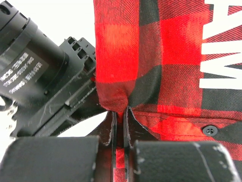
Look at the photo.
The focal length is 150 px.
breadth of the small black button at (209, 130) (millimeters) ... 13
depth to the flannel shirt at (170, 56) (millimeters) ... 130
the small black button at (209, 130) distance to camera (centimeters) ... 14
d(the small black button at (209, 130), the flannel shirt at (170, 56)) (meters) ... 0.08
